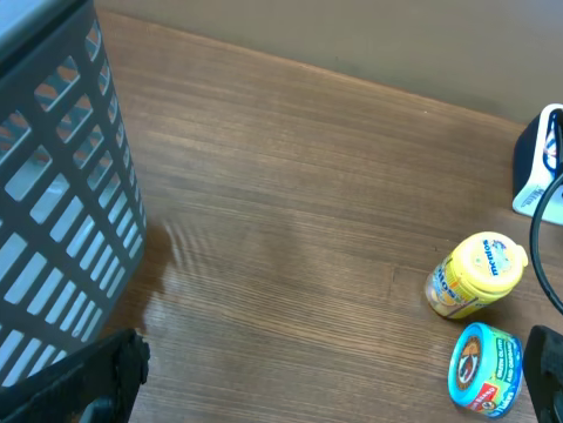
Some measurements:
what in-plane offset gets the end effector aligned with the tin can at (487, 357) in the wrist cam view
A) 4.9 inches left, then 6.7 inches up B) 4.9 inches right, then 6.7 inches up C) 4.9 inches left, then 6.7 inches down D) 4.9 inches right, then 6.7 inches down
D) 4.9 inches right, then 6.7 inches down
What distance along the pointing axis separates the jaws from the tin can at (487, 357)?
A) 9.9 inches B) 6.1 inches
B) 6.1 inches
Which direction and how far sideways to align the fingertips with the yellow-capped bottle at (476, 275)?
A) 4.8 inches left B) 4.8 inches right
B) 4.8 inches right
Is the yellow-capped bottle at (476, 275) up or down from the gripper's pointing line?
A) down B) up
A) down
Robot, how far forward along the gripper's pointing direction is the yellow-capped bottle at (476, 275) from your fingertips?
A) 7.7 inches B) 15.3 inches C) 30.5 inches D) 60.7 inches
A) 7.7 inches
